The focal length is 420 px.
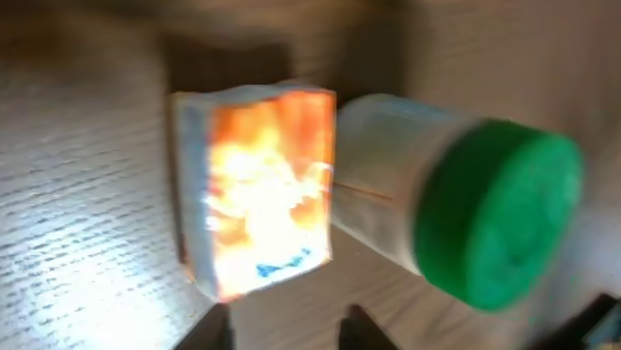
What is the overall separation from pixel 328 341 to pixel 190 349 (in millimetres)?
186

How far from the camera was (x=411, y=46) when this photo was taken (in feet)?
0.679

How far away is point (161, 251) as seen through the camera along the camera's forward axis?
0.159 metres

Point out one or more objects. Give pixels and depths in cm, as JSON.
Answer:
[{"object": "orange box", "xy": [252, 190], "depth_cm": 14.0}, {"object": "green-lidded jar", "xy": [455, 208], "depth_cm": 13.8}]

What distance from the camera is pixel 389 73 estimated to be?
20.4 centimetres

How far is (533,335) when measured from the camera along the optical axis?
45.9cm

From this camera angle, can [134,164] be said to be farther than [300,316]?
No

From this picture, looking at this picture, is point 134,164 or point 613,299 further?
point 613,299

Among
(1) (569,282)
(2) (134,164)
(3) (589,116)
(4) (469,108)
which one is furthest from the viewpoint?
(1) (569,282)

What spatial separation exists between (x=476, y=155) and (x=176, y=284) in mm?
123

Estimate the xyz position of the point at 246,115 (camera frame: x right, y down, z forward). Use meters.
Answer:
(-0.020, -0.018, 0.130)

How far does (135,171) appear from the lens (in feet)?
0.471

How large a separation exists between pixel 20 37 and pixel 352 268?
0.606 feet

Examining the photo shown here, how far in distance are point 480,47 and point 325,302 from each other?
164mm

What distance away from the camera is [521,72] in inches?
10.73

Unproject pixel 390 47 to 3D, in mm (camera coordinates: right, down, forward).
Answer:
(37, -59, 199)

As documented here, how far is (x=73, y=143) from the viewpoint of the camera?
128mm

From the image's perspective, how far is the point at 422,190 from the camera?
0.146m
